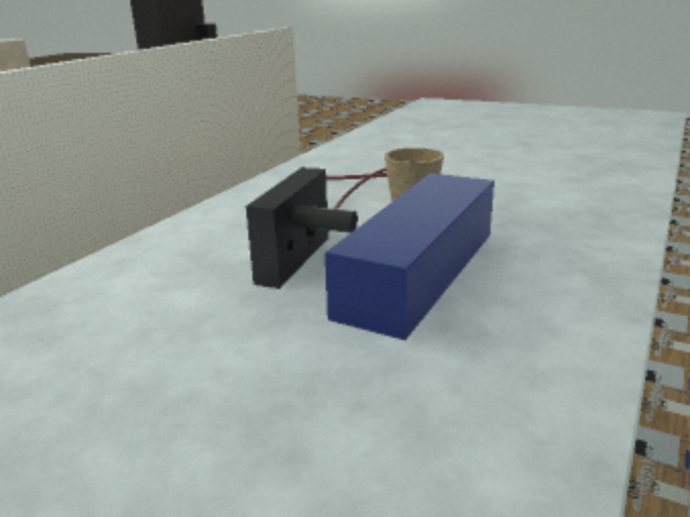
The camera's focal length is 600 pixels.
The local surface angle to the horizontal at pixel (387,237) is 0°.
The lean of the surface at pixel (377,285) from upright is 0°.
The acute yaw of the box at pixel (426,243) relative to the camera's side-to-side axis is 62°.
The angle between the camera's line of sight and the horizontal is 25°.
